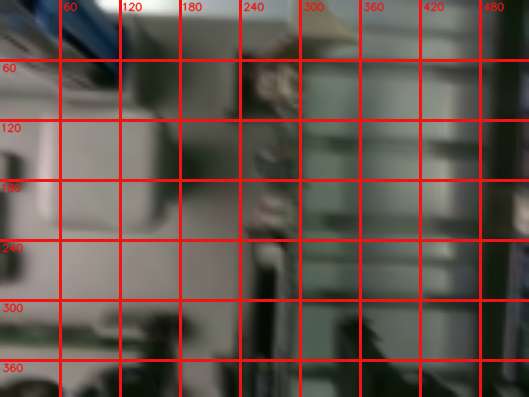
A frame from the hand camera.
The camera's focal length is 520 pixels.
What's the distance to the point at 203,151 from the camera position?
0.258 m
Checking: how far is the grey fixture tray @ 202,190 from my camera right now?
0.259 m
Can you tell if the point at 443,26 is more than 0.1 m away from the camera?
yes
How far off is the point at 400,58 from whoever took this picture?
0.267 m
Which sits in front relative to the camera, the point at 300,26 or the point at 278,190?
the point at 300,26
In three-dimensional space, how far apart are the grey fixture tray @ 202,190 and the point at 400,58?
0.122 m
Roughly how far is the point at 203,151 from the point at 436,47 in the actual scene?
0.131 m
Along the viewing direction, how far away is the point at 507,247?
0.261 m
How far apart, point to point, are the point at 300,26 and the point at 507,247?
0.178 m
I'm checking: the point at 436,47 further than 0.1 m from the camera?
yes
